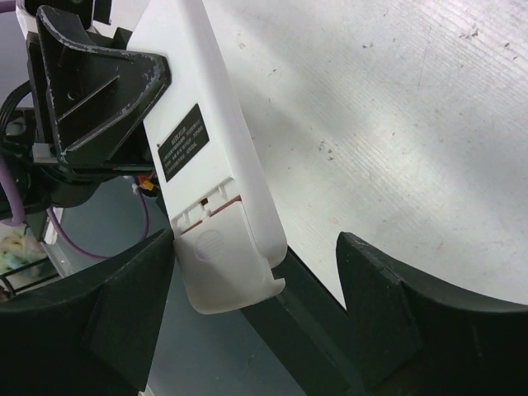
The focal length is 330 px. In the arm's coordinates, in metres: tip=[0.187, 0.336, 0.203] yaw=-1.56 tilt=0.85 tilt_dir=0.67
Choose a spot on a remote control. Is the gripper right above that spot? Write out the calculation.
Remote control: pixel (207, 99)
Where the gripper would land: (256, 237)
Gap right in the image ~ -0.007 m
Gap up in the image ~ 0.060 m
Image right, in the arm's axes = (cos(yaw), sin(yaw)) = (cos(-1.56), sin(-1.56)) = (0.011, -1.000)
Image up, in the arm's axes = (-sin(yaw), cos(yaw)) = (1.000, 0.011)
Move = gap right * image right + gap up * image up = -0.007 * (0.011, -1.000) + 0.060 * (1.000, 0.011) = (0.060, 0.008) m
Goal = tip + move = (0.187, 0.336) + (0.060, 0.008) = (0.247, 0.344) m
Length of the move = sqrt(0.060**2 + 0.008**2) = 0.061 m
Lined up (within 0.02 m)? 0.061 >= 0.02, so no
